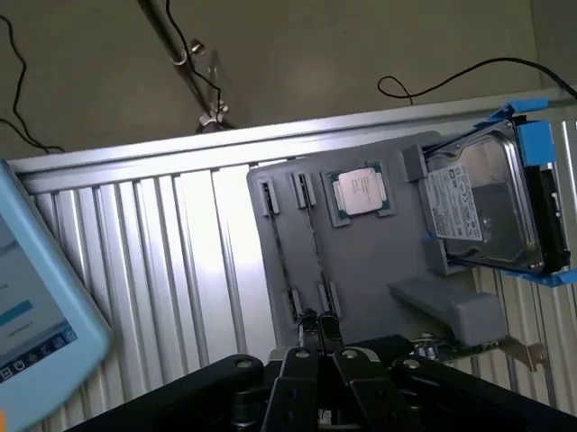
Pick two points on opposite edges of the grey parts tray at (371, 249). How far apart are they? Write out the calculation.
True size: about 16.6 cm
Edges: (265, 266), (426, 234)
Apparent size = sqrt((426 - 265)^2 + (266 - 234)^2) = 164 px
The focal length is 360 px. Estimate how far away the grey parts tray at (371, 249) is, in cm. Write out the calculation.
Depth = focal length * true size / apparent size = 360 * 16.6 / 164 = 36.4 cm
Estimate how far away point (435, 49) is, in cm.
127.2
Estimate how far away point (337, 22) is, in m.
1.25
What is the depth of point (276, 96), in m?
1.23
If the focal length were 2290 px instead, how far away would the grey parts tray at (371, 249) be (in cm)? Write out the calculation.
Depth = focal length * true size / apparent size = 2290 * 16.6 / 164 = 231.8 cm
